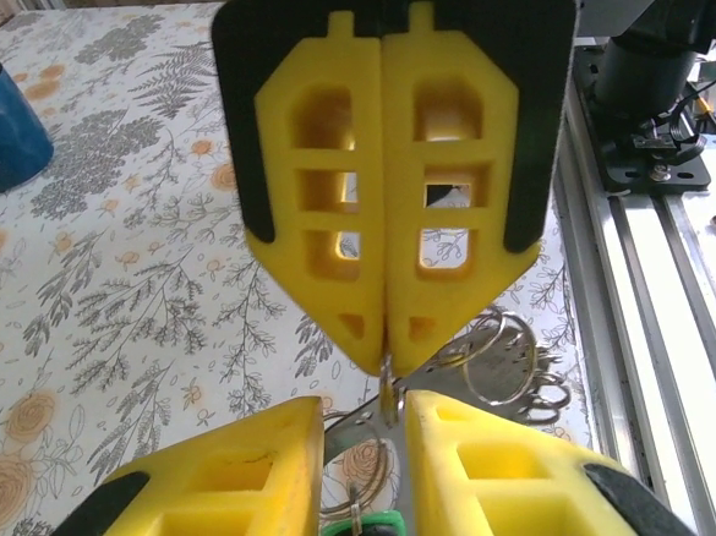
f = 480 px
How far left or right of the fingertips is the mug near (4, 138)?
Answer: Left by 29.5 cm
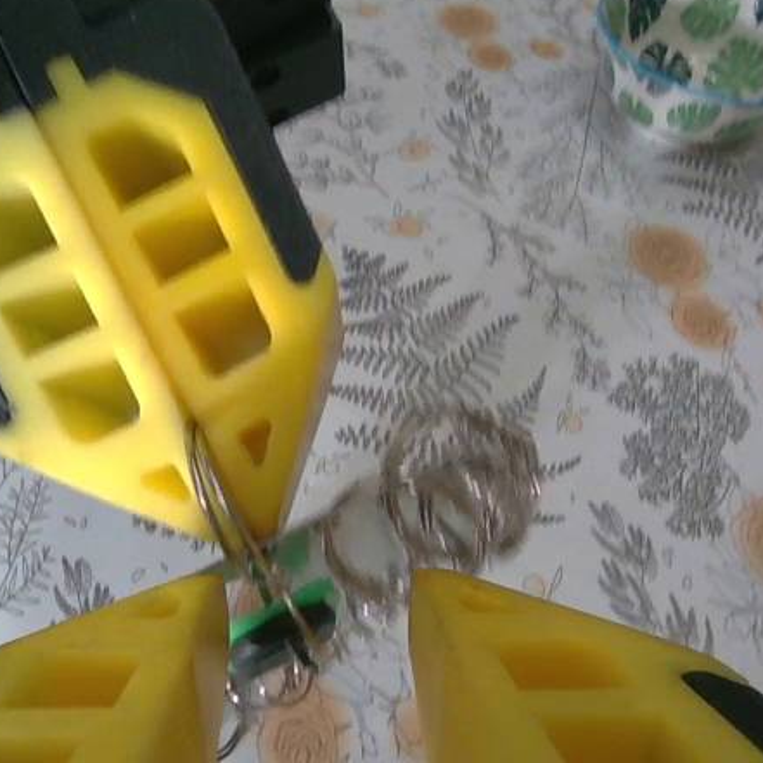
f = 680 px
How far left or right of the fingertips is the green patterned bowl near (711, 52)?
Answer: Right by 24.0 cm
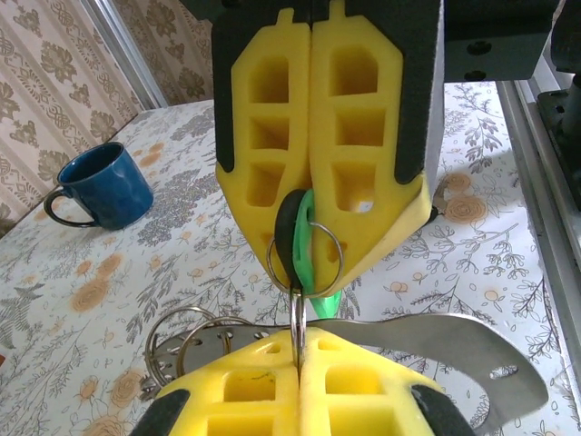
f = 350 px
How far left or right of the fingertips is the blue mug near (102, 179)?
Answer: Left by 22.9 cm
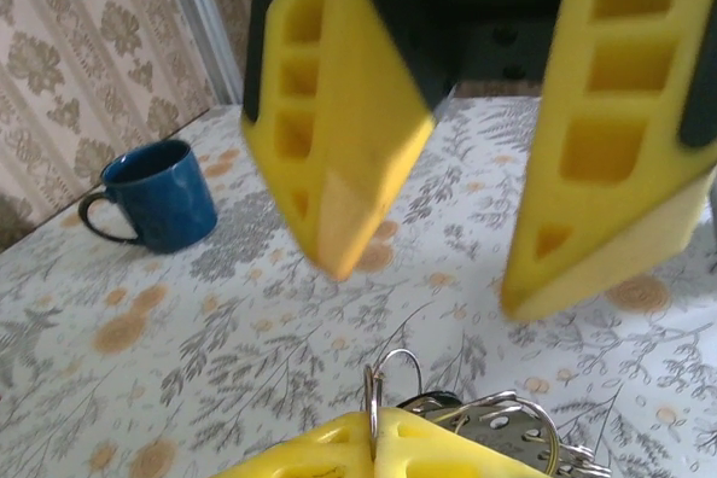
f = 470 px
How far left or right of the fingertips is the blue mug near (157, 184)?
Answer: Left by 19.1 cm
